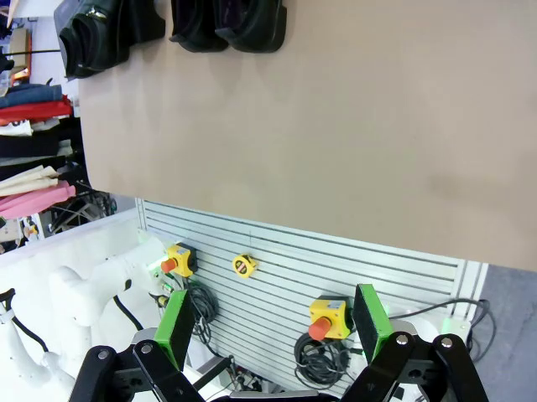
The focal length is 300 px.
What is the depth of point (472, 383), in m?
0.072
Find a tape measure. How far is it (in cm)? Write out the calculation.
Pixel: (245, 264)
Endpoints: (234, 258), (252, 272)
Apparent size = √((252 - 234)² + (272 - 258)²) = 23 px
Physical size ≈ 5.9 cm
Depth = focal length · physical size / apparent size = 300 · 5.9 / 23 = 77.0 cm
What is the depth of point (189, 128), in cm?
56.8
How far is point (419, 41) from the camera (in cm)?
30.0
